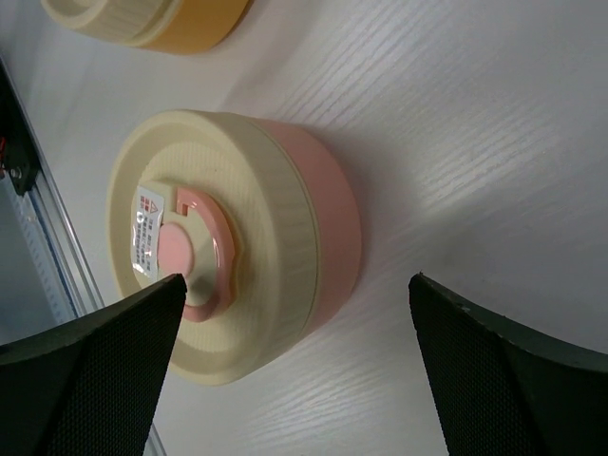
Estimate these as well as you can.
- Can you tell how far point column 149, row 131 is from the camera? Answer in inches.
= 6.1
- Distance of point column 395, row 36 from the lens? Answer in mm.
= 148
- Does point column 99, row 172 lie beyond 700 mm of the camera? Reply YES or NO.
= NO
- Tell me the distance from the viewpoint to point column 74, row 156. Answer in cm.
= 35.3
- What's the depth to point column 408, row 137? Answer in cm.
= 15.2
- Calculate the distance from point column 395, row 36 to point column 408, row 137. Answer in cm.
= 4.0
